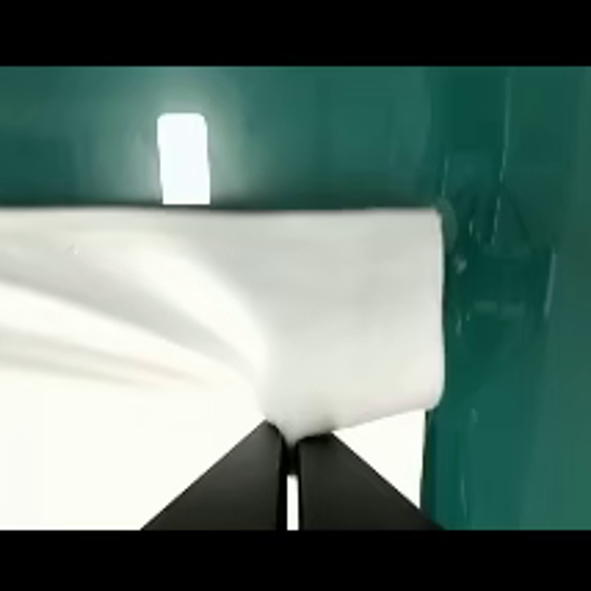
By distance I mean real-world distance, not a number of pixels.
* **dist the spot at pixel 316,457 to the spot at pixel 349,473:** 1.1 cm
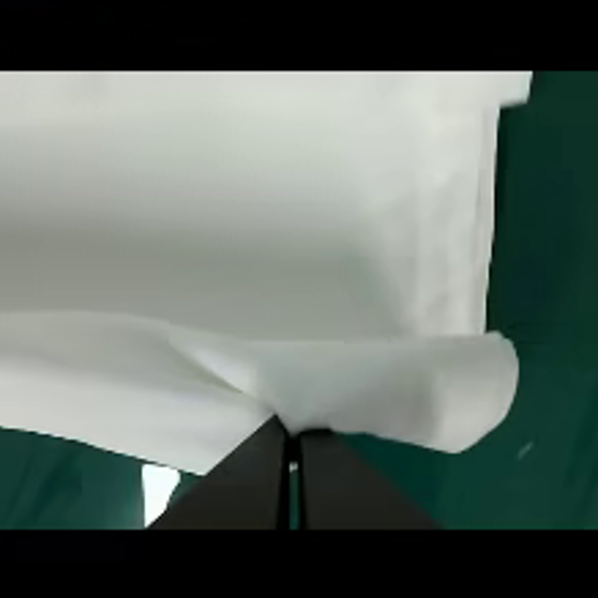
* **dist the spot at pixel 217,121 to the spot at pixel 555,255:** 14.1 cm
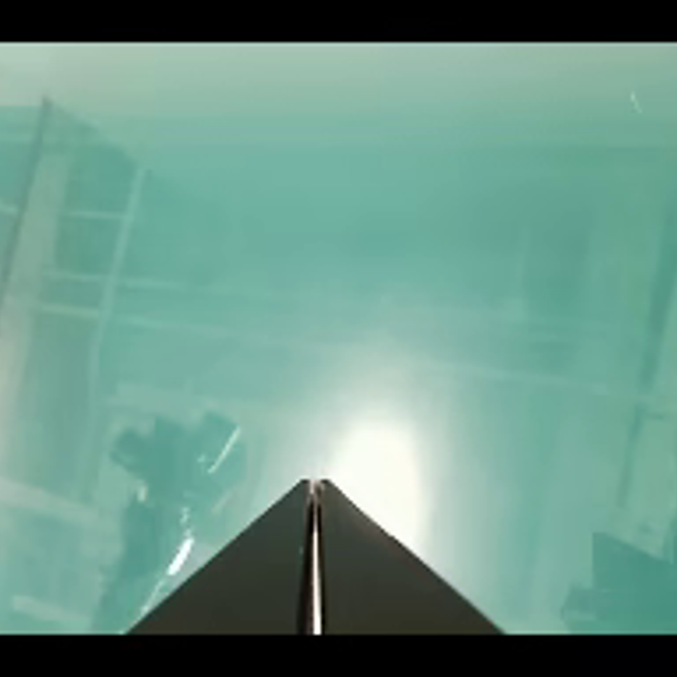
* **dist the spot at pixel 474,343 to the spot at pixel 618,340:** 6.8 cm
